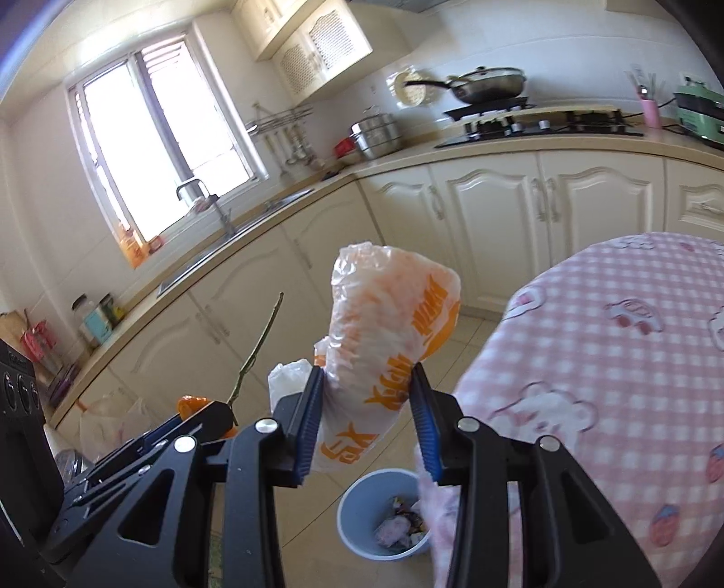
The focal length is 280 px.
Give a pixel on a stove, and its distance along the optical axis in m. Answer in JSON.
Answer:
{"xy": [534, 122], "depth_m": 0.663}

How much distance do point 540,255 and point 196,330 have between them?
4.037 feet

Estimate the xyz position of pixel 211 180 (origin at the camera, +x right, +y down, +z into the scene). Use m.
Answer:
(-0.943, -0.754, 1.408)

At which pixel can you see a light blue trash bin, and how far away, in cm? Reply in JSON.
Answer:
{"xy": [358, 511], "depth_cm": 58.5}

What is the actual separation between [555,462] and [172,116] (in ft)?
6.53

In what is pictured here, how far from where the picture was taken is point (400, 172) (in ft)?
3.31

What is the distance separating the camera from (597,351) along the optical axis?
0.575ft

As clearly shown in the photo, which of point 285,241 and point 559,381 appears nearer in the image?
point 559,381

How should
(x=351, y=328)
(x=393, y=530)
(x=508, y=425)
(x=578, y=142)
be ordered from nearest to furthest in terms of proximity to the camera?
(x=351, y=328) < (x=508, y=425) < (x=578, y=142) < (x=393, y=530)

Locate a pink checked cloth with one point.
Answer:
(611, 362)

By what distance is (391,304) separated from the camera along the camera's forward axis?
10.2cm

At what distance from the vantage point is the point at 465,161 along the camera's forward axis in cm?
78.9

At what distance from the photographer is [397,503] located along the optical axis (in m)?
0.67

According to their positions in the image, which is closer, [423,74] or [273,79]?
[423,74]

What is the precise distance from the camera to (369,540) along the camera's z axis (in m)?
0.56

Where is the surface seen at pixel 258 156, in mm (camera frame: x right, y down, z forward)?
(-633, -869, 1404)

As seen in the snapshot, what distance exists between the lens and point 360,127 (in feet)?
4.25

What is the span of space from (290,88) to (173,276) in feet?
4.41

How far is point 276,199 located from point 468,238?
1121mm

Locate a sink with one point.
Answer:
[235, 235]

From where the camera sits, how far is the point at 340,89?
1.41 metres
